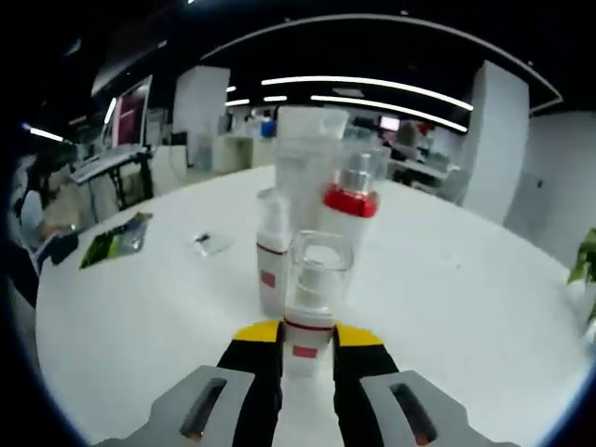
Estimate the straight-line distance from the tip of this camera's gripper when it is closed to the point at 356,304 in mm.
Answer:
95

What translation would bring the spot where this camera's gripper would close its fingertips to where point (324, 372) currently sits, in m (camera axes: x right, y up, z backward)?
(0.001, -0.062, -0.010)

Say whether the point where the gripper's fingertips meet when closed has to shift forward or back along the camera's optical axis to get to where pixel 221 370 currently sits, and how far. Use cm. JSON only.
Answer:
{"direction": "back", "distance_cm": 7.3}

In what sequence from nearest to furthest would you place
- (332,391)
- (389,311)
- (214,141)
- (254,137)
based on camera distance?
(332,391) < (389,311) < (254,137) < (214,141)

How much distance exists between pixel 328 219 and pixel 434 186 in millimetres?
2586

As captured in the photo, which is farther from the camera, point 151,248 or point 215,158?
point 215,158

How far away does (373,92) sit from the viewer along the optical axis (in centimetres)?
369.4

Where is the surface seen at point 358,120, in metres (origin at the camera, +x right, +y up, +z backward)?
(1.168, 2.763, -4.168)

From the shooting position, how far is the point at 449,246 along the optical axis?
1.173 feet

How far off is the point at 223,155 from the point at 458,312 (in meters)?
3.603

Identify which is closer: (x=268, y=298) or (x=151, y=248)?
(x=268, y=298)

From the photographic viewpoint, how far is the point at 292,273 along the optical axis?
0.091m

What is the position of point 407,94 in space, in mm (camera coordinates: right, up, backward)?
(2314, 3317, -3420)

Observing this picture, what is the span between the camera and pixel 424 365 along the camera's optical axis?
0.454 ft

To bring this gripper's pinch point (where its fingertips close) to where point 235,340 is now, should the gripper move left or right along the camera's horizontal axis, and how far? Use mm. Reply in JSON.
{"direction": "left", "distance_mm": 45}

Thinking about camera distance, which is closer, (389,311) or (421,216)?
(389,311)

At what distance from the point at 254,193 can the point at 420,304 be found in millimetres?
439

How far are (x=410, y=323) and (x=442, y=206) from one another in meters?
0.639

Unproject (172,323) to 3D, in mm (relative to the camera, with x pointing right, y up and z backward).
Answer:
(-139, -91, -149)

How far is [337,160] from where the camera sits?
133mm

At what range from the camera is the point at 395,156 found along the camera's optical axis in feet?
6.597

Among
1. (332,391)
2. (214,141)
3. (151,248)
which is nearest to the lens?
(332,391)

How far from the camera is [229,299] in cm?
19.4

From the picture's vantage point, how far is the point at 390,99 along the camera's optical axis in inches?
143.50

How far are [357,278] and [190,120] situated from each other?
4.503m

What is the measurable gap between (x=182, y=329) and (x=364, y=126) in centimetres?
503.5

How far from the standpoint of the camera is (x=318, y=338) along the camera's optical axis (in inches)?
3.77
